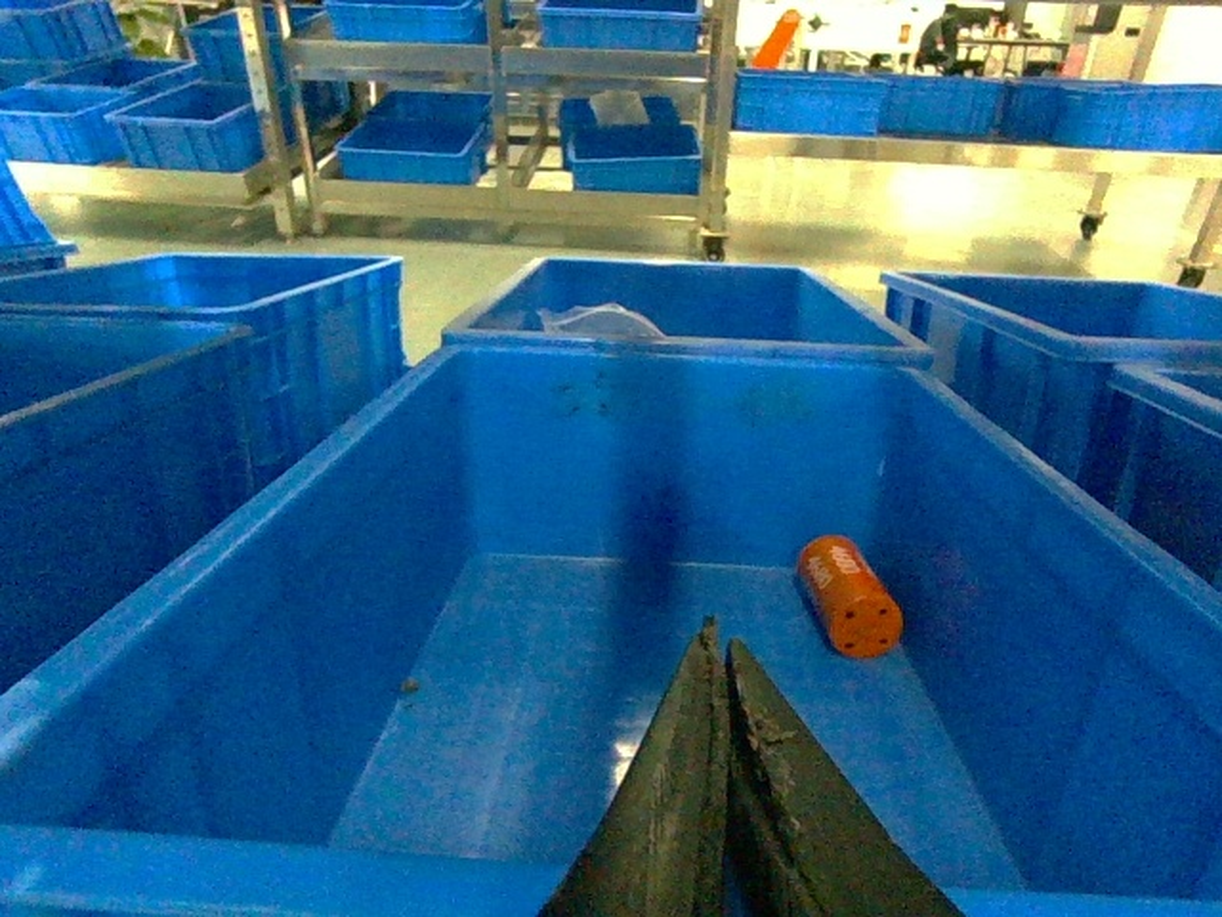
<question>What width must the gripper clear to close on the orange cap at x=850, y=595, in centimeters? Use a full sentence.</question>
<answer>To grasp the orange cap at x=850, y=595, the gripper must open about 4.5 centimeters.</answer>
